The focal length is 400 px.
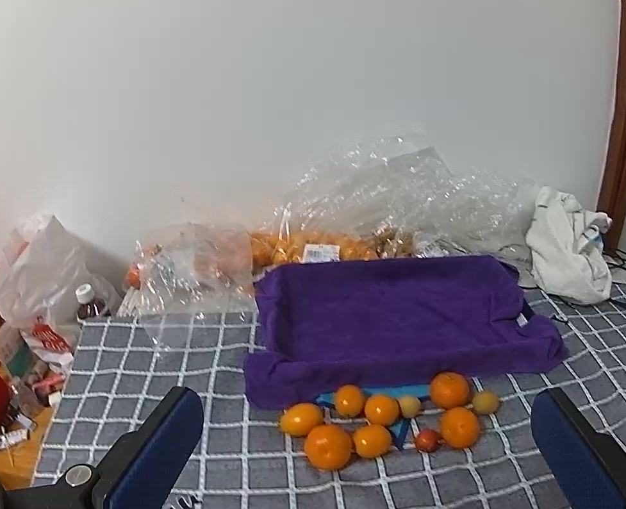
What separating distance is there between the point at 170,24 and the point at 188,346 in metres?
0.497

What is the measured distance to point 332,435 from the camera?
318 mm

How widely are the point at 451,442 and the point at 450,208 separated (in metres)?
0.423

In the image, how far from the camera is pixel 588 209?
70.7cm

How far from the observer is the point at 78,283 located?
1.904ft

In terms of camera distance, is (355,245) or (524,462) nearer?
(524,462)

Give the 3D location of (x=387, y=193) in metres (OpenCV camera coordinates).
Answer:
(0.125, -0.103, 0.649)

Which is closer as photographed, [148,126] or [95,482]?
[95,482]

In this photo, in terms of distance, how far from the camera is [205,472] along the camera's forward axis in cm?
31.4

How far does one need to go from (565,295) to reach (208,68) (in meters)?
0.655

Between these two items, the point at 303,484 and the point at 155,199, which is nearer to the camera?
the point at 303,484

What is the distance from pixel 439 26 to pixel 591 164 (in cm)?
43.6

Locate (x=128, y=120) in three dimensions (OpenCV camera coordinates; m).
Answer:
(-0.325, -0.232, 0.599)

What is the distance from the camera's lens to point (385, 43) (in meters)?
0.563

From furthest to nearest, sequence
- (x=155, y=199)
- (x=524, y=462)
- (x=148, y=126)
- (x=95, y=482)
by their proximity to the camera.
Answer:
1. (x=155, y=199)
2. (x=148, y=126)
3. (x=524, y=462)
4. (x=95, y=482)

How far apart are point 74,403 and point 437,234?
1.916 feet

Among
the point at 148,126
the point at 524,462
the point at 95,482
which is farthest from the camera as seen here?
the point at 148,126

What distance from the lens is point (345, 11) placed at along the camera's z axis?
0.538 m

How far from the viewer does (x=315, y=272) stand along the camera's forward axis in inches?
22.14

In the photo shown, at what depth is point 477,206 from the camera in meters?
0.640

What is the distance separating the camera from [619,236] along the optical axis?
674 millimetres

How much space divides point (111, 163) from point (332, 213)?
412mm

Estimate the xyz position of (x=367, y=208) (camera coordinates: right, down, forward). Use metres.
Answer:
(0.090, -0.078, 0.651)
